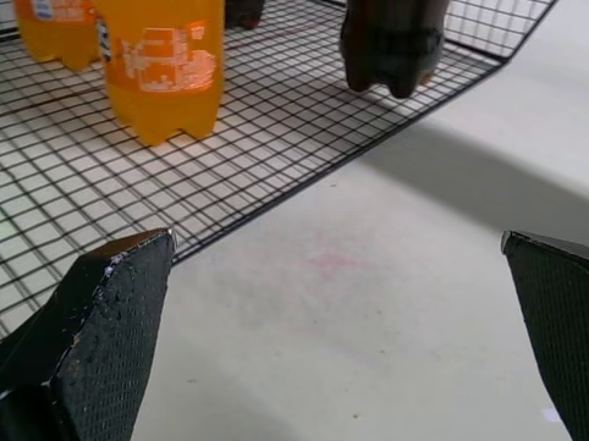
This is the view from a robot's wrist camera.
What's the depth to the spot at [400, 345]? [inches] 6.7 in
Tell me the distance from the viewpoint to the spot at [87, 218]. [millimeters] 207 mm
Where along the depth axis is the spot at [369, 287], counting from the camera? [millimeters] 191 mm
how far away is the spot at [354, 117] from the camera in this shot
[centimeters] 29.6 cm
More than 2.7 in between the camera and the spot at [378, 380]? yes
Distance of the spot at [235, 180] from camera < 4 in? no
